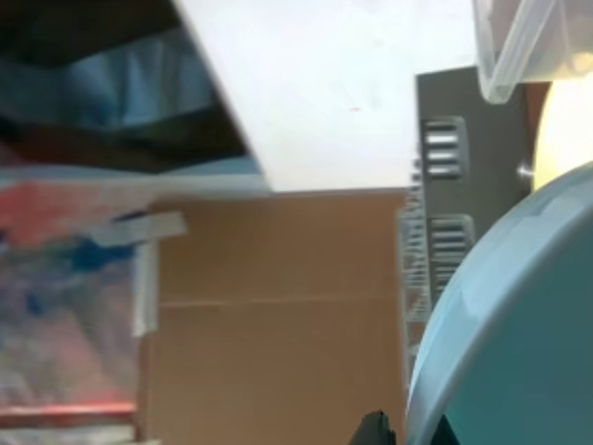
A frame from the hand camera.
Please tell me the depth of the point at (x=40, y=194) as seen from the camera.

around 129.1 centimetres

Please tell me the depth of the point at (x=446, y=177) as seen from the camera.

around 54.5 centimetres

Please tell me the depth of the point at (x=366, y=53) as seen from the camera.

around 79.8 centimetres

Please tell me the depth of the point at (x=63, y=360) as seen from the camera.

around 123.2 centimetres

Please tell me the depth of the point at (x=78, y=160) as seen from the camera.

around 122.0 centimetres

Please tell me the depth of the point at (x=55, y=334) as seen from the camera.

around 124.3 centimetres

